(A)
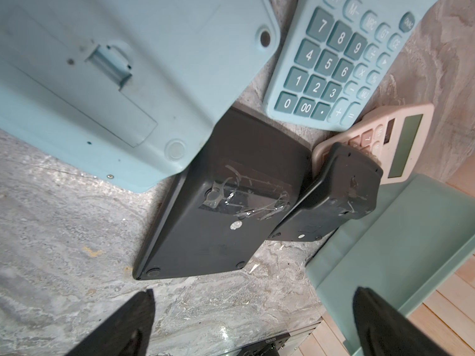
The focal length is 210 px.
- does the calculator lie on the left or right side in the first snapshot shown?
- right
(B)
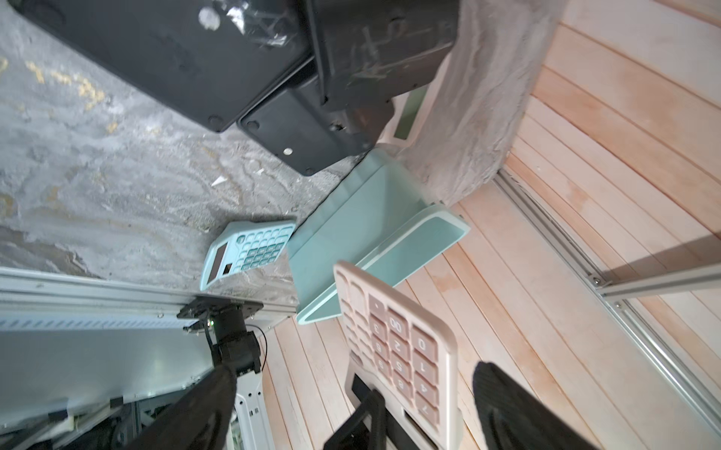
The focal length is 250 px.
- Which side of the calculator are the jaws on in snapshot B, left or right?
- right
